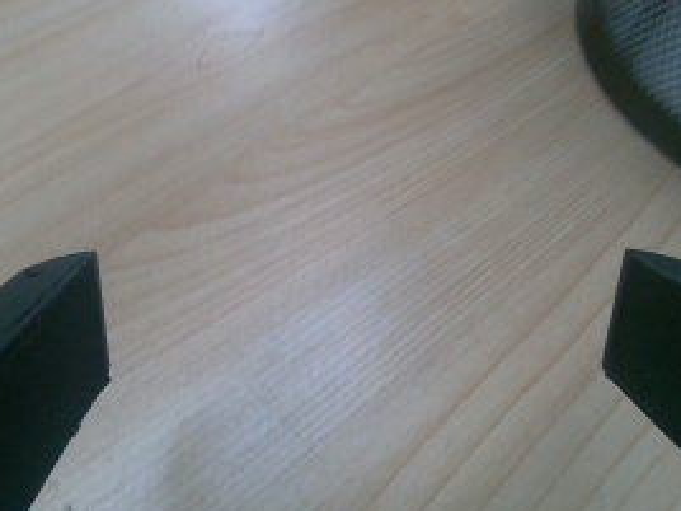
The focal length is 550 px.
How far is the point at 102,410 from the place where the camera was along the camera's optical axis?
0.15 m

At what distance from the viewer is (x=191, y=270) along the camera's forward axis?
172 millimetres

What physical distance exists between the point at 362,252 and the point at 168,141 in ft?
0.27

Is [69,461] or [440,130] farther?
[440,130]

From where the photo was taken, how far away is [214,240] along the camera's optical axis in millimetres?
178

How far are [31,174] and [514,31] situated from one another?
0.20m

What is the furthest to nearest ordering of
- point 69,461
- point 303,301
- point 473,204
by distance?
point 473,204
point 303,301
point 69,461

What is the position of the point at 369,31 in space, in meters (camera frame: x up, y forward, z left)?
(0.094, 0.232, -0.012)

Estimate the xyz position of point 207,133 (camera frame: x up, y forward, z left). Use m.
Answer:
(0.045, 0.198, 0.049)

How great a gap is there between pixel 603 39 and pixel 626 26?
0.01m

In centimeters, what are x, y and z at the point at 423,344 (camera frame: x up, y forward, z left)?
(-2.7, 17.1, -2.5)

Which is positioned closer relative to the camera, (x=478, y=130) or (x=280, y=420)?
(x=280, y=420)

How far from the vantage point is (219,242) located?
0.583 ft

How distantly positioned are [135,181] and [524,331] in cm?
13.7

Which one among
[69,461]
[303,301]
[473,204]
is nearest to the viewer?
[69,461]

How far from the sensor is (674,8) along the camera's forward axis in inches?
7.45

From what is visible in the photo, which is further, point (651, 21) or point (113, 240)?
point (651, 21)

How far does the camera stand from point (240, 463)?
14.8 cm

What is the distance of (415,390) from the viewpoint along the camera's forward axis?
0.537ft

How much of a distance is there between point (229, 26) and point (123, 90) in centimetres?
5.4

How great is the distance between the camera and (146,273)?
169mm

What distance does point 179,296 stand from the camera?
168 millimetres

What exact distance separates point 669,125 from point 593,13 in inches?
2.29
